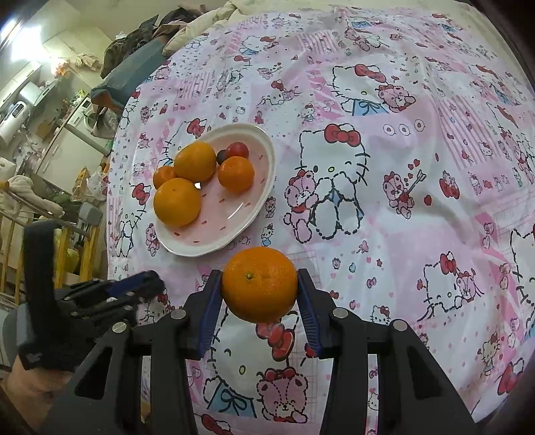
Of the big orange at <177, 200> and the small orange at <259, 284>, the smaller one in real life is the small orange.
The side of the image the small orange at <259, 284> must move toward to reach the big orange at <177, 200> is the left.
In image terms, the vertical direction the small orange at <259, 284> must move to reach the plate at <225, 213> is up.
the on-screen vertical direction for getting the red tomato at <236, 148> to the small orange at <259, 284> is down
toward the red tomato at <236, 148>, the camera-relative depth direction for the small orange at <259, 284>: farther
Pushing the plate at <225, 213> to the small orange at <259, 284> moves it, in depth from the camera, closer
